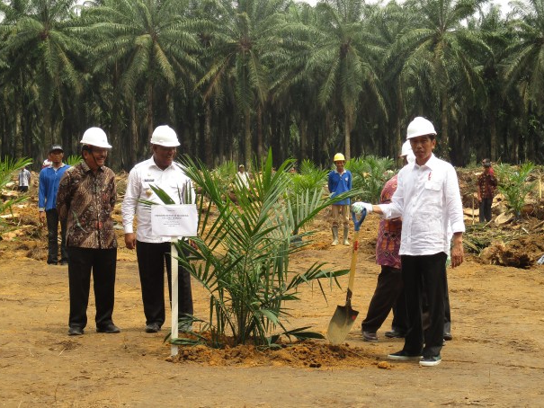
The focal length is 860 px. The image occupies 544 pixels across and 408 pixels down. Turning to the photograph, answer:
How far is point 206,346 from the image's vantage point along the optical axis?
21.4 ft

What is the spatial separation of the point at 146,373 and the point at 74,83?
142 feet

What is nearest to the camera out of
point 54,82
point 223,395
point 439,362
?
point 223,395

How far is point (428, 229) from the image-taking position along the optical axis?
20.8ft

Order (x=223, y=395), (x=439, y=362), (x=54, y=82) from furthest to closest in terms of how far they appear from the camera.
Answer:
1. (x=54, y=82)
2. (x=439, y=362)
3. (x=223, y=395)

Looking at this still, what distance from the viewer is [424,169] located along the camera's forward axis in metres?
6.51

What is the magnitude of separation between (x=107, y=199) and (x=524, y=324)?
418cm

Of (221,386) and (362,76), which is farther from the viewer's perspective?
(362,76)

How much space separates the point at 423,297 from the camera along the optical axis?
6.63 meters

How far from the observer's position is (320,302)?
9.96m

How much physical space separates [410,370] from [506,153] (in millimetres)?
56760

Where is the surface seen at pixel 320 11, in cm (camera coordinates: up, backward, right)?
(1113, -4949, 280)

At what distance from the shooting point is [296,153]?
70476mm

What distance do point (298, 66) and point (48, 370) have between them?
1956 inches

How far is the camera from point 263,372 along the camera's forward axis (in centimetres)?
586

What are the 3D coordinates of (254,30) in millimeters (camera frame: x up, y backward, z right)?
(10254, -50490, -1007)

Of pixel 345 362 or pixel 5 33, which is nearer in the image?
pixel 345 362

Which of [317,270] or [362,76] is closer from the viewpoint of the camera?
[317,270]

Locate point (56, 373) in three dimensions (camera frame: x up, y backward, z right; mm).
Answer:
(-1146, -5771, -1459)

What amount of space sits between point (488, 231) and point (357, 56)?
1376 inches

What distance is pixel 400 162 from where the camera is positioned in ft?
181

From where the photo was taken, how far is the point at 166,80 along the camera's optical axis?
51.9 metres

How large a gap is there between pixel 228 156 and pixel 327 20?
42.3 ft
